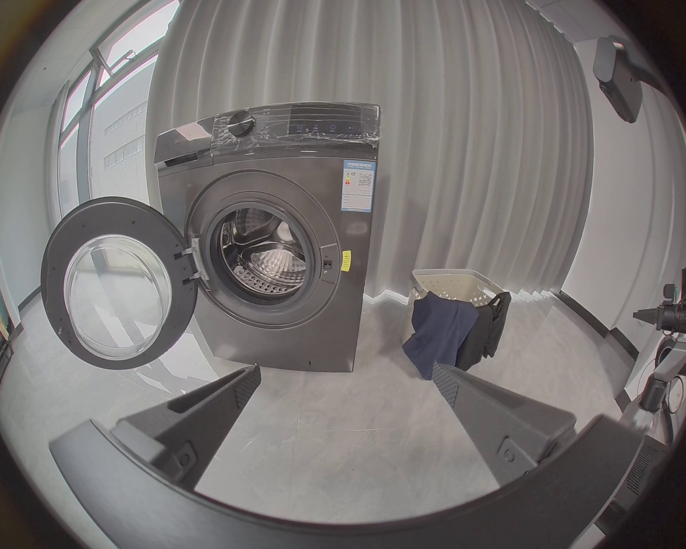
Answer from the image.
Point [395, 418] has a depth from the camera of 52.4 cm.
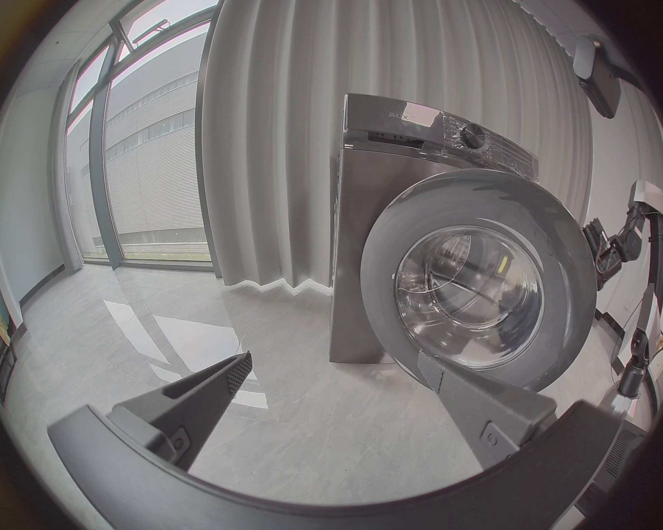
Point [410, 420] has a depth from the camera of 45.4 cm.
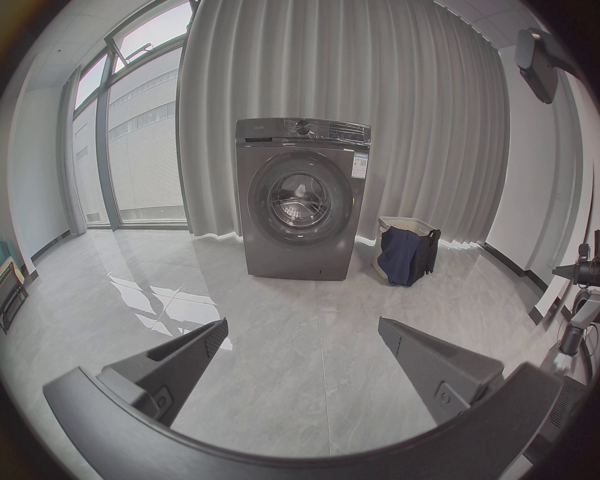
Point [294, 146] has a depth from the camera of 63.4 cm.
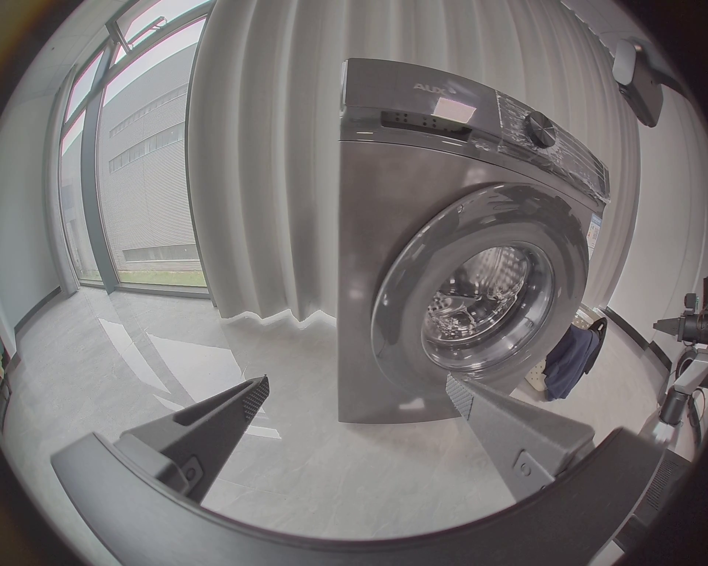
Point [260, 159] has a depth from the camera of 65.6 cm.
